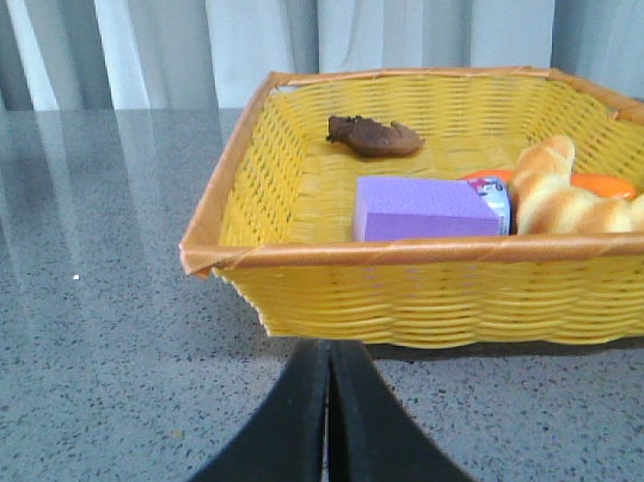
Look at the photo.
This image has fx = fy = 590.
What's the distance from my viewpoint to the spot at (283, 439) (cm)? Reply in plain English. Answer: Maybe 7.8 cm.
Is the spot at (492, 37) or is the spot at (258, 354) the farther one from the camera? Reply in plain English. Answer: Probably the spot at (492, 37).
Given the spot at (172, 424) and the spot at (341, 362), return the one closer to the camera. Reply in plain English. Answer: Pretty sure it's the spot at (341, 362).
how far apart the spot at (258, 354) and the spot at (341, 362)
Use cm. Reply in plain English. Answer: That's roughly 20.2 cm.
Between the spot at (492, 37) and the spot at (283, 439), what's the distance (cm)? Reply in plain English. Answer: I'd say 70.1 cm.
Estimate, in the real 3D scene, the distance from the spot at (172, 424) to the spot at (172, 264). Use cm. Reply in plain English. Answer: Close to 14.7 cm.
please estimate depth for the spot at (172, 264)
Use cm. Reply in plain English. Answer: The camera is 38.4 cm from the spot at (172, 264).
